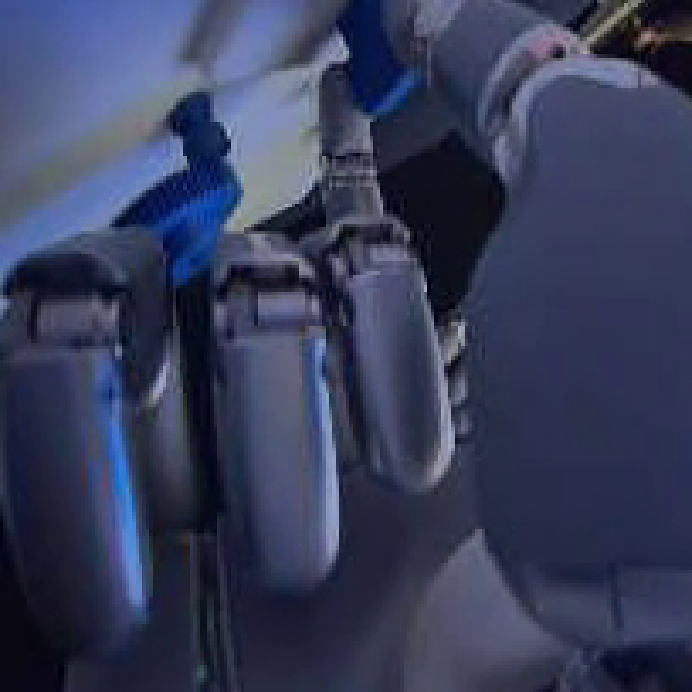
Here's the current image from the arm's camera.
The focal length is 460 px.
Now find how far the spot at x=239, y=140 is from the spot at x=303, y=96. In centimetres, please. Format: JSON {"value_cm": 3.0}
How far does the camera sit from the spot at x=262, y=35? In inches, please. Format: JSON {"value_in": 4.1}
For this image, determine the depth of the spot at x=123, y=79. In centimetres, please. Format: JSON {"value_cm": 9.5}
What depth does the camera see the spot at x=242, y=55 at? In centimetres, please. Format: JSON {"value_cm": 10.7}
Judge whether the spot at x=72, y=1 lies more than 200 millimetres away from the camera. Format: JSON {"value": false}
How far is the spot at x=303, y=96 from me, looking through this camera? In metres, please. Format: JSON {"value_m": 0.174}
